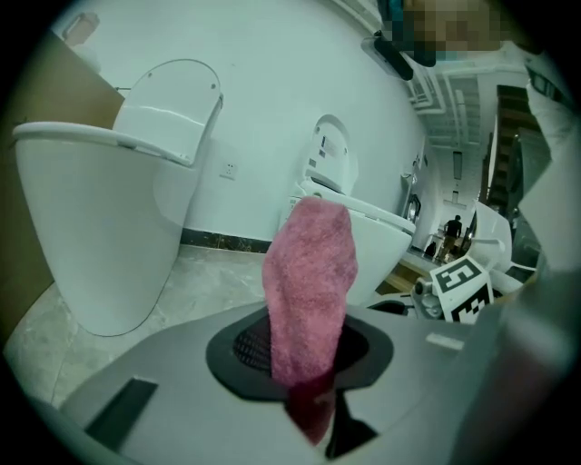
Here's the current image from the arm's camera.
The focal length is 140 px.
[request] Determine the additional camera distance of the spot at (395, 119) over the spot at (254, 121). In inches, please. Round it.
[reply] About 21 in
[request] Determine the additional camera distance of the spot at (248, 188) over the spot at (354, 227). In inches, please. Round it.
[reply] About 13 in
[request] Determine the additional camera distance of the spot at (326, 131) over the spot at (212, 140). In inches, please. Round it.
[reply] About 7 in
